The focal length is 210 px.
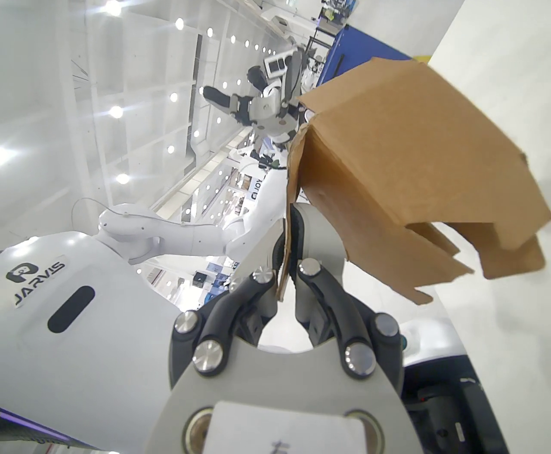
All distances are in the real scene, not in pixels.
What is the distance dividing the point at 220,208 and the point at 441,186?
6.640m

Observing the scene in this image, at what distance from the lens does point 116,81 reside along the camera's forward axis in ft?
11.494

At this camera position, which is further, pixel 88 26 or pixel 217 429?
pixel 88 26

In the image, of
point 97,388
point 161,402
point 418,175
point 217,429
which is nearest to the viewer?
point 217,429

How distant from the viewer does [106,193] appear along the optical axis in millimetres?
4133

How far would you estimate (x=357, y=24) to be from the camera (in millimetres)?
4482

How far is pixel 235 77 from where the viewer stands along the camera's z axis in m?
6.276

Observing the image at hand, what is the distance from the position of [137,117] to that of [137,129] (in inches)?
9.64

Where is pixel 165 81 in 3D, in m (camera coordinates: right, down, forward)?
(-2.631, -3.131, 4.454)

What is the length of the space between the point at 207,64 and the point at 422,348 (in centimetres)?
689.1

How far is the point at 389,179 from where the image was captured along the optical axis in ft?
0.327

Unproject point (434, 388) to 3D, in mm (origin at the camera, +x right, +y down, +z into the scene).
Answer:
(412, 459, 528)

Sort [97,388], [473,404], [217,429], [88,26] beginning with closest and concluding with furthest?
[217,429], [97,388], [473,404], [88,26]

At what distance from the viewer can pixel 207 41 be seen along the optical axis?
494.9cm

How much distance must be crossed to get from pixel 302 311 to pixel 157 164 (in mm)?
6129

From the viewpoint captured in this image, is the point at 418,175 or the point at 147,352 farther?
the point at 147,352

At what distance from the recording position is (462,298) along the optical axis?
0.799 ft

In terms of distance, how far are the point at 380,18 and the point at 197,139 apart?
5317 mm

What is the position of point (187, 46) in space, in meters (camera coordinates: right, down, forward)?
(-2.210, -4.075, 4.560)

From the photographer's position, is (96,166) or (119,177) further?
(119,177)

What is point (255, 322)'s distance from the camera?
80 millimetres

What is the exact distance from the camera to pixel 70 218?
3570 mm

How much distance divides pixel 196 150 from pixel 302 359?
719.5 centimetres
